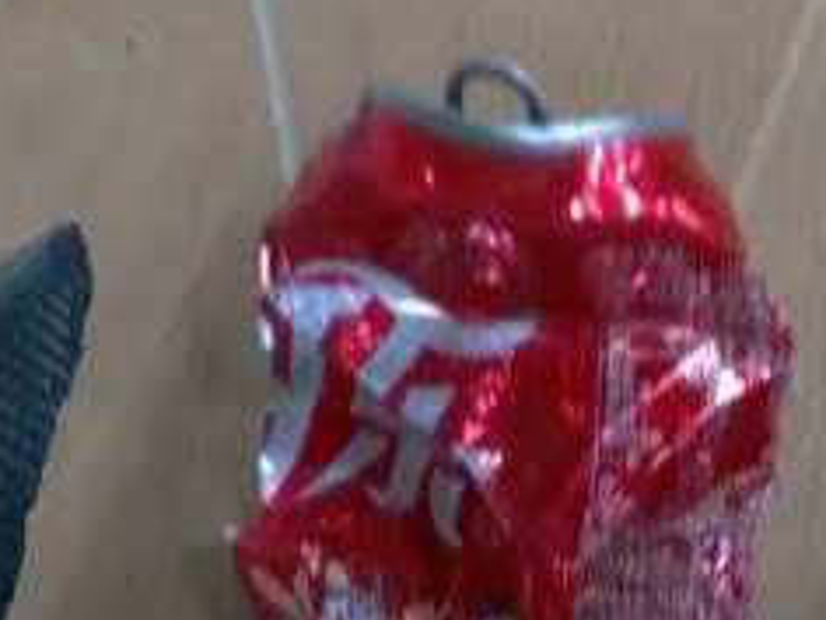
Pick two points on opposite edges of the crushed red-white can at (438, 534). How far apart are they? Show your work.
Physical size: about 7.8 cm
Endpoints: (229, 534), (754, 534)
Apparent size = 754 - 229 = 525 px
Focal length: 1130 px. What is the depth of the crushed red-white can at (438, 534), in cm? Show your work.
Depth = focal length * physical size / apparent size = 1130 * 7.8 / 525 = 16.8 cm
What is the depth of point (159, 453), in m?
0.191
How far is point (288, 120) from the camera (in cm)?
21.2
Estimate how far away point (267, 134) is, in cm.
21.2
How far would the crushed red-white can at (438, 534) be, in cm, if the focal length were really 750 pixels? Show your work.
Depth = focal length * physical size / apparent size = 750 * 7.8 / 525 = 11.1 cm
